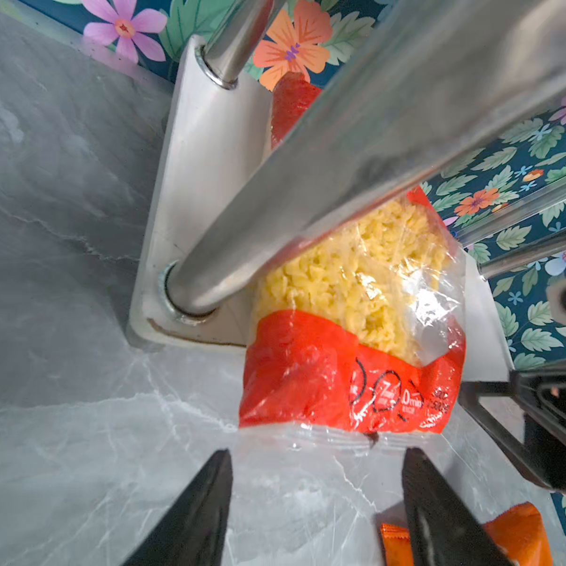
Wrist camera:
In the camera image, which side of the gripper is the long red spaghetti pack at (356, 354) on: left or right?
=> right
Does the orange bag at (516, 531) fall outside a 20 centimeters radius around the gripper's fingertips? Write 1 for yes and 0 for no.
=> 1
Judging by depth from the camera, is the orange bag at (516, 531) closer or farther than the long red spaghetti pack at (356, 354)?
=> farther
